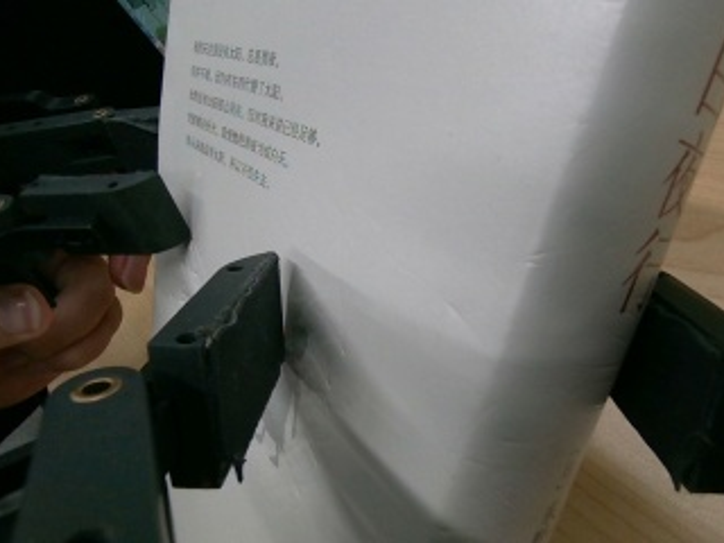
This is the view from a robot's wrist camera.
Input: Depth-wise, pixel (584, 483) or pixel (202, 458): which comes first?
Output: Pixel (202, 458).
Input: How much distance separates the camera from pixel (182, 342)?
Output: 0.070 m.
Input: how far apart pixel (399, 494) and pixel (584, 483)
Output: 0.103 m.
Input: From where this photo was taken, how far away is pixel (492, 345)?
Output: 0.062 m.
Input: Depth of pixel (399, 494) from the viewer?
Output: 0.077 m.
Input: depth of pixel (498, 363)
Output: 0.062 m.
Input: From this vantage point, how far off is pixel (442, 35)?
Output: 0.065 m.
